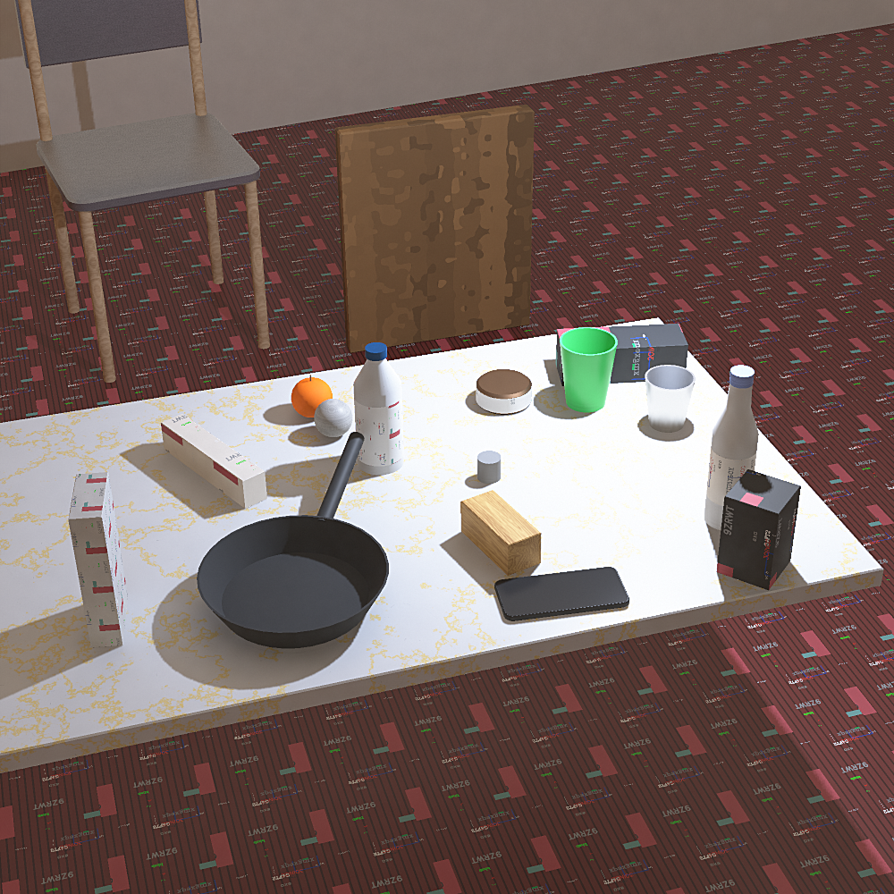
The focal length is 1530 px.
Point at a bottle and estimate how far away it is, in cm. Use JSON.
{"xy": [379, 413], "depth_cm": 212.0}
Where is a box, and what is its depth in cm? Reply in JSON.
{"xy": [214, 460], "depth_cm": 212.6}
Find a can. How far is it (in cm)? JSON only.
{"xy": [503, 392], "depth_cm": 229.6}
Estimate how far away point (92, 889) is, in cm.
232.2
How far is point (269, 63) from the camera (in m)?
4.819
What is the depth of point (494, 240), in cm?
364.2
